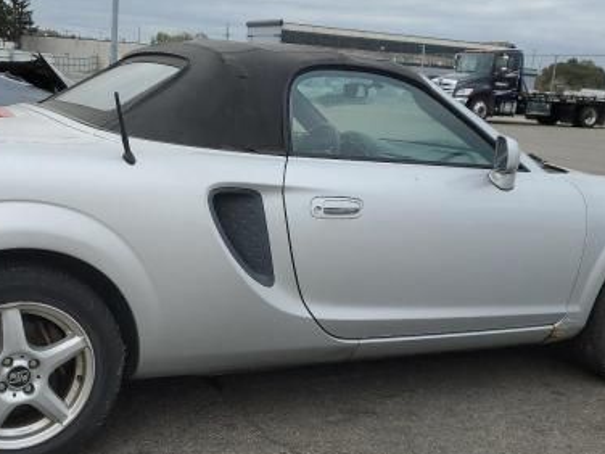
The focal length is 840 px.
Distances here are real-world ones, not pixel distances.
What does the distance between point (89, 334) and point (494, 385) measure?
1981 mm

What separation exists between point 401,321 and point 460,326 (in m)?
0.31

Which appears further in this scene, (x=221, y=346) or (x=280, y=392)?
(x=280, y=392)

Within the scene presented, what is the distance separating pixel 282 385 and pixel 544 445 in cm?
105

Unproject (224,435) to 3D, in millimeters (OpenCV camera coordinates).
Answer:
(-285, 760, 3015)

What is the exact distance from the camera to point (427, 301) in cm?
325

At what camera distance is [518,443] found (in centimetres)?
320

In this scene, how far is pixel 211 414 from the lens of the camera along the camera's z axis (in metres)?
3.18

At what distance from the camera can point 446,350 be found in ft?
11.2

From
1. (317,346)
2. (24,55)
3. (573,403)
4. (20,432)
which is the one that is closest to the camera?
(20,432)

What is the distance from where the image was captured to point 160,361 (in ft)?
9.07

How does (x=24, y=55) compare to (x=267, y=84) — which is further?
(x=24, y=55)

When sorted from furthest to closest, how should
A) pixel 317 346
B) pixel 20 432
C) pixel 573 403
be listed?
pixel 573 403 → pixel 317 346 → pixel 20 432

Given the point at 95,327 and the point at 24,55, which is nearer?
the point at 95,327

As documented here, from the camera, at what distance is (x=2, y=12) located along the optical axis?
234ft

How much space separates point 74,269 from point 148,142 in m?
0.52

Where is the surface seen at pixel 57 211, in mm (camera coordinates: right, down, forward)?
(-743, -47, 2483)

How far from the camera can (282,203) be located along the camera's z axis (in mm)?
2876

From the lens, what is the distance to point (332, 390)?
3.53m

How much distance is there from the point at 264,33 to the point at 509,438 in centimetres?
2643

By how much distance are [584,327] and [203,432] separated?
1828 mm

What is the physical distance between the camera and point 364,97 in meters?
3.32

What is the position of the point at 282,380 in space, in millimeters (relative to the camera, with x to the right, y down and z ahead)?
(-88, 660, 3578)
